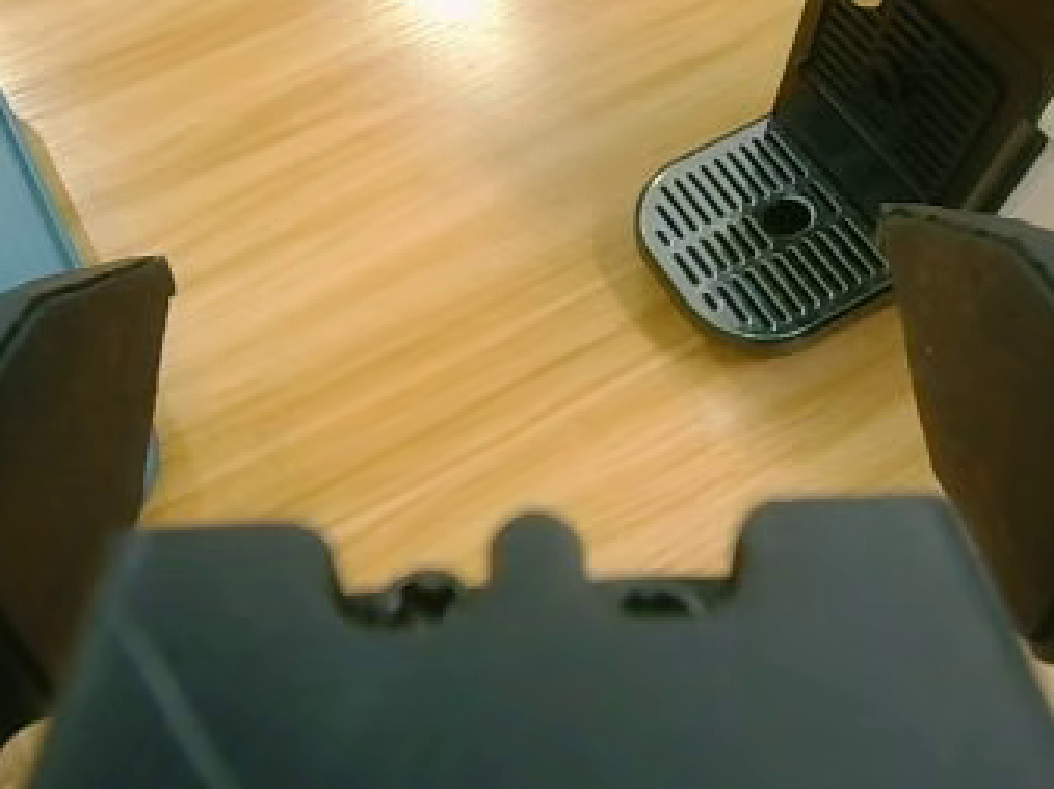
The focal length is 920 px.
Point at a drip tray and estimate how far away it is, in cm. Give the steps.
Position in the image: (765, 254)
Endpoints: (701, 151), (818, 328)
Apparent size = sqrt((818 - 701)**2 + (328 - 151)**2) = 212 px
True size ~ 8.0 cm
Distance from the camera = focal length * true size / apparent size = 920 * 8.0 / 212 = 34.7 cm
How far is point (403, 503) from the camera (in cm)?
31.7
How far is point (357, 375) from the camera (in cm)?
34.0
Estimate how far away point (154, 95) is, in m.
0.40
